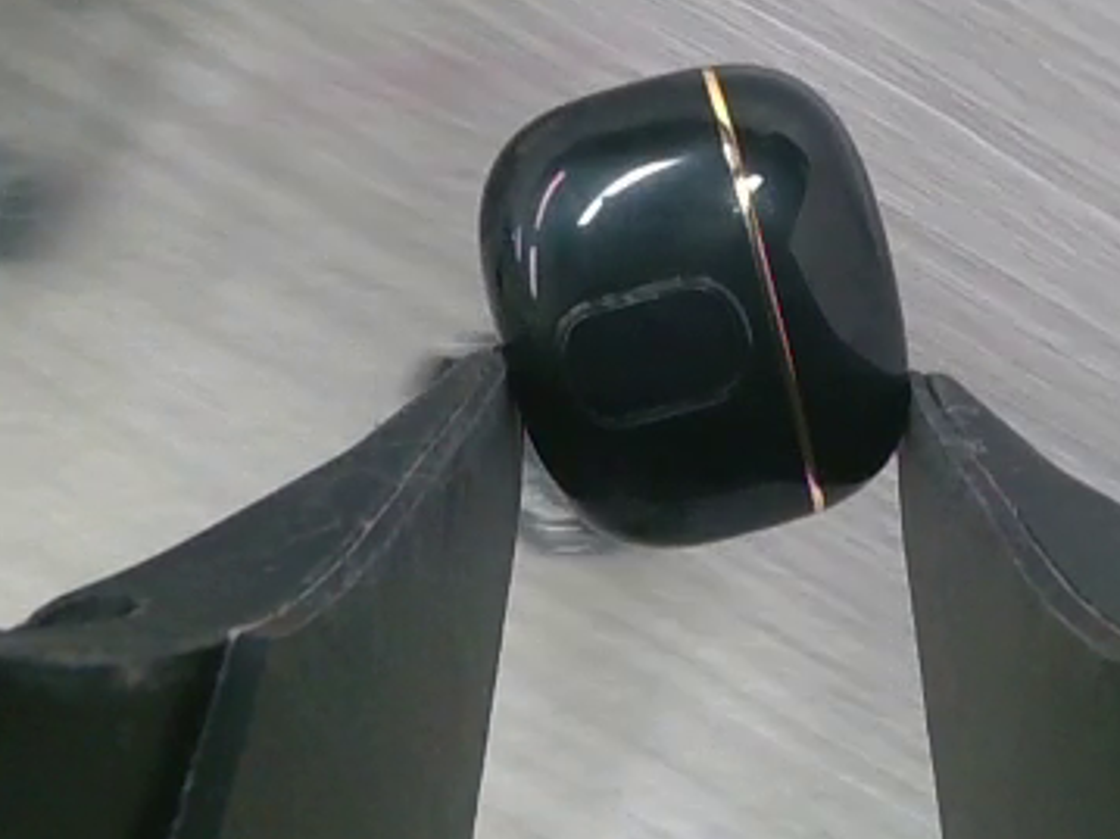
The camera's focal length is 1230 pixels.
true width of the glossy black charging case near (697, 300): 4.3 cm
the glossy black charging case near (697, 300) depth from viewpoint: 12.7 cm
